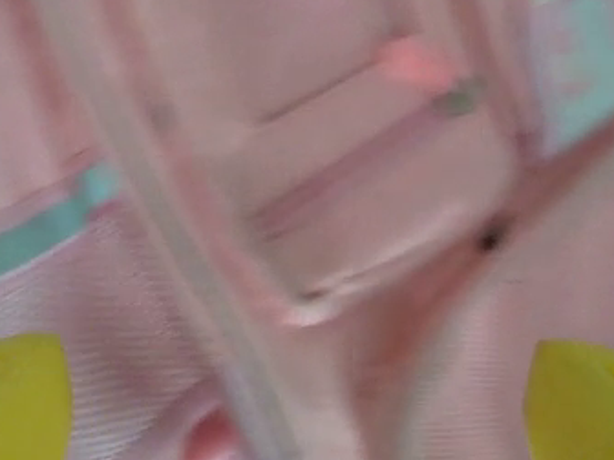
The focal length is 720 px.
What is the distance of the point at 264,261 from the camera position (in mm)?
204

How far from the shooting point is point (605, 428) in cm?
7.6

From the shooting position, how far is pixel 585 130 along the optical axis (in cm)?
30.4

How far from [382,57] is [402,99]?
0.016 meters

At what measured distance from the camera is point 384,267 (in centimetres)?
22.5

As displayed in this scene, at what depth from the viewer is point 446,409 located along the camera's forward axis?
23.6 centimetres

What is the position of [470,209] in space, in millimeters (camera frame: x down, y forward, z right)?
(-7, 241, 55)

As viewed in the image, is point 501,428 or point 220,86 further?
point 501,428

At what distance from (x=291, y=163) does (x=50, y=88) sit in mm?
72

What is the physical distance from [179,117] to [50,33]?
0.039 metres

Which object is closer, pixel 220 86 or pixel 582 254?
pixel 220 86

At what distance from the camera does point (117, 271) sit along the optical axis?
0.216 metres

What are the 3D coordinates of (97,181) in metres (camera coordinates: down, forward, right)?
(-0.014, 0.202, -0.060)

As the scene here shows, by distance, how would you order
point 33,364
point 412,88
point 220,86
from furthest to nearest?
point 412,88 → point 220,86 → point 33,364

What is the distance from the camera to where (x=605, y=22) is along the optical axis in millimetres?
307

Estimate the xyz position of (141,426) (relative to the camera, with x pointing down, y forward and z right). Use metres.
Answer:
(0.060, 0.228, -0.051)

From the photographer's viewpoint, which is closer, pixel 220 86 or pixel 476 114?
pixel 220 86

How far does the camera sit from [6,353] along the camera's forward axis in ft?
0.278

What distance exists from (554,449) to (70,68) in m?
0.143

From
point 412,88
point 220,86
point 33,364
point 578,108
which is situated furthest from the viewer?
point 578,108

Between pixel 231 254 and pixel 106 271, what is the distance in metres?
0.041

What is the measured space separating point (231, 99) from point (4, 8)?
0.209 feet

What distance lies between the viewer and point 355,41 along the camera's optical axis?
0.750ft
